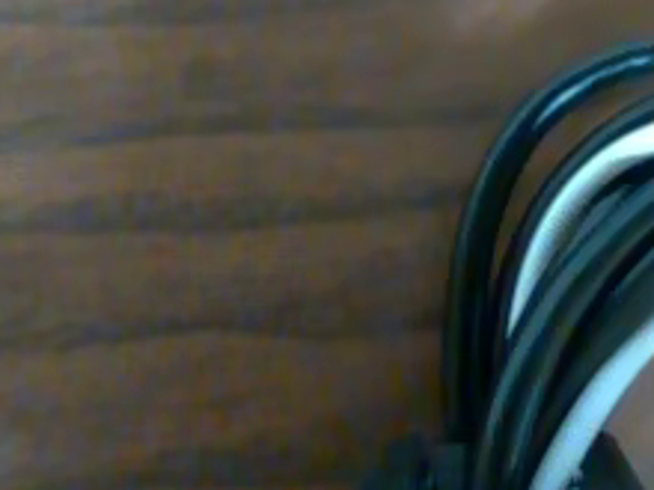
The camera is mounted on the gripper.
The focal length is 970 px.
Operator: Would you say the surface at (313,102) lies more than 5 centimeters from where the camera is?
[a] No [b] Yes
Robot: [b] Yes
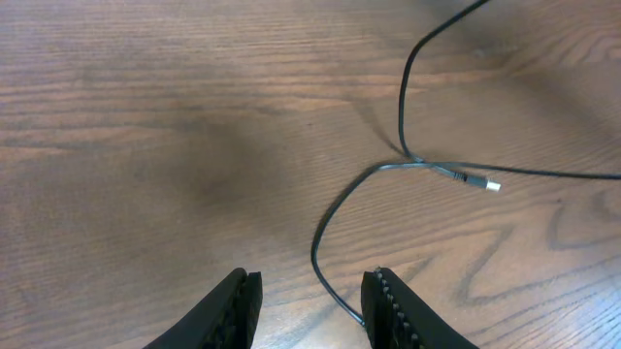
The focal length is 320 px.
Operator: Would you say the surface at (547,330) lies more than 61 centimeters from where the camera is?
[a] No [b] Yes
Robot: [a] No
